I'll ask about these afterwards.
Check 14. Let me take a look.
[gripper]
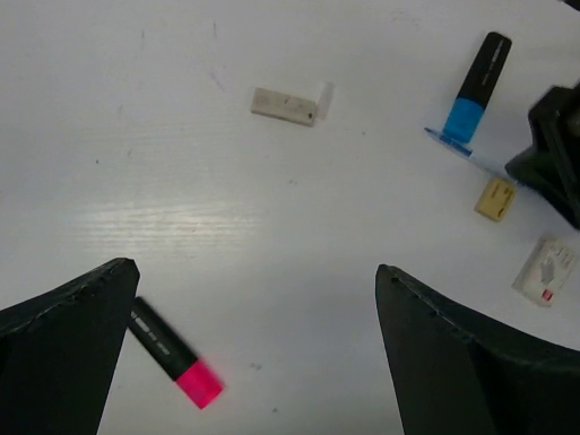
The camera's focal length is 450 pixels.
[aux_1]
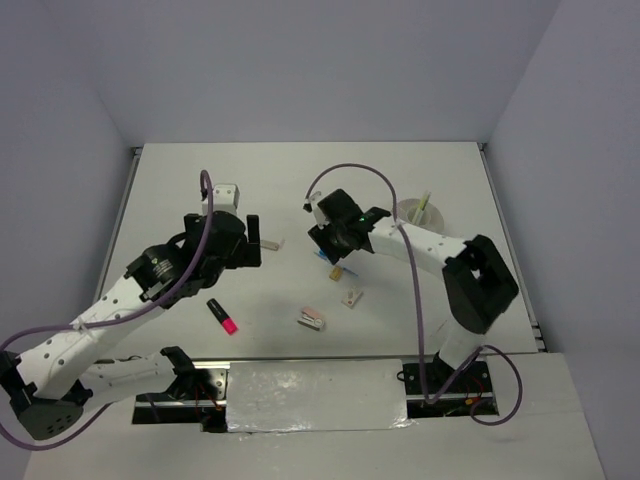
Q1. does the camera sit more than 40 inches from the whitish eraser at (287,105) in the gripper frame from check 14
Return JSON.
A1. {"estimate": false}

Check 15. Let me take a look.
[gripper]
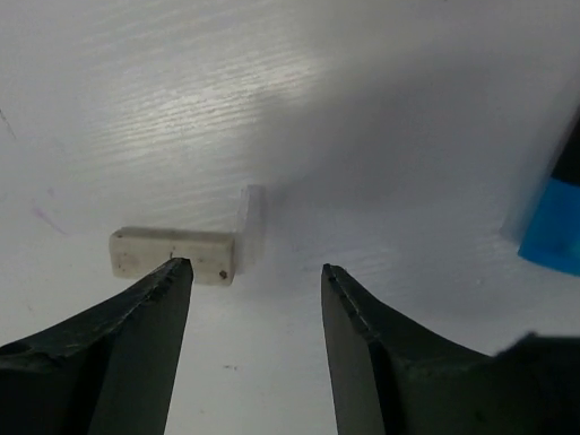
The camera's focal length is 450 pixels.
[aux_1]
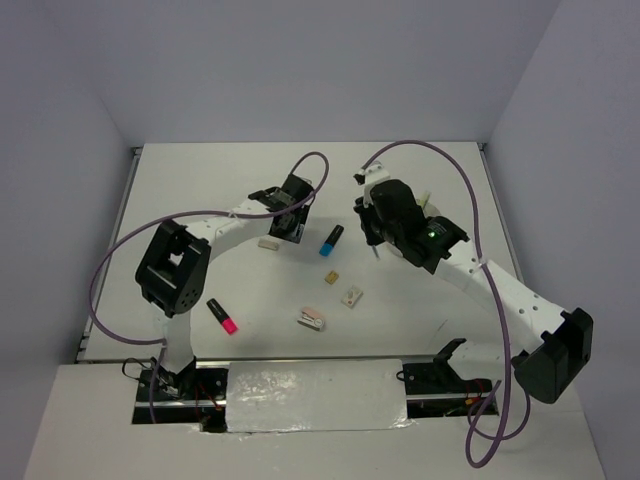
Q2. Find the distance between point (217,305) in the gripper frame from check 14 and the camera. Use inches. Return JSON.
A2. {"estimate_in": 14.7}

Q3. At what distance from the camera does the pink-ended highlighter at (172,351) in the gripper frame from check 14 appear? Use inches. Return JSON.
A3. {"estimate_in": 13.9}

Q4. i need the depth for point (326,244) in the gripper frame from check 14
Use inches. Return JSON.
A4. {"estimate_in": 15.2}

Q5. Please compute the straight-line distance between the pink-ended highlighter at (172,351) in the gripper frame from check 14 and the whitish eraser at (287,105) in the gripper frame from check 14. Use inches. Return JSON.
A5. {"estimate_in": 8.9}

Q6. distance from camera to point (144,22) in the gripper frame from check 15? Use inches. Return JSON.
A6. {"estimate_in": 6.6}

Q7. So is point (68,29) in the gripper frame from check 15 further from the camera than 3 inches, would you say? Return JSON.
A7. {"estimate": true}

